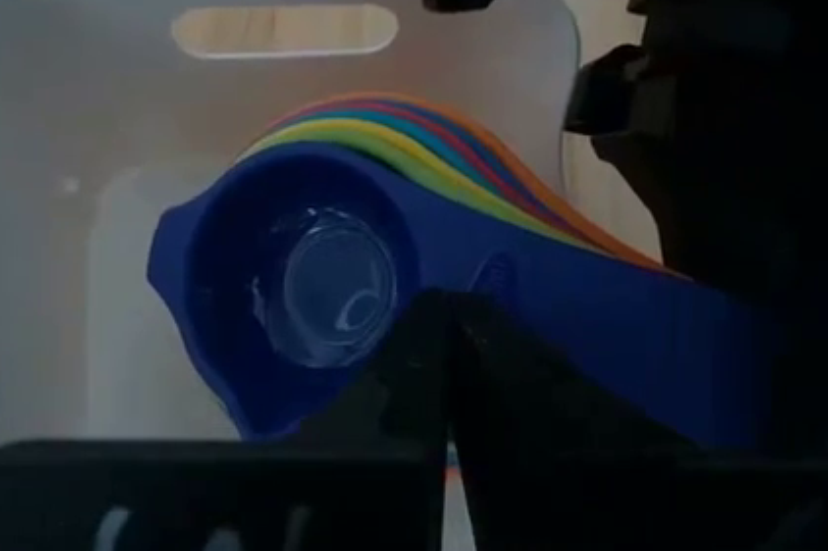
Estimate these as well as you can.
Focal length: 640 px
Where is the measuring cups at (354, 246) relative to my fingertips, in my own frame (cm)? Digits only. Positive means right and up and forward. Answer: (-2.0, +0.3, +2.6)
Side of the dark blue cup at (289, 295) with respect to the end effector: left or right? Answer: left
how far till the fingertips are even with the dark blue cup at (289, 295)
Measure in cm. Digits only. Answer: 2.6
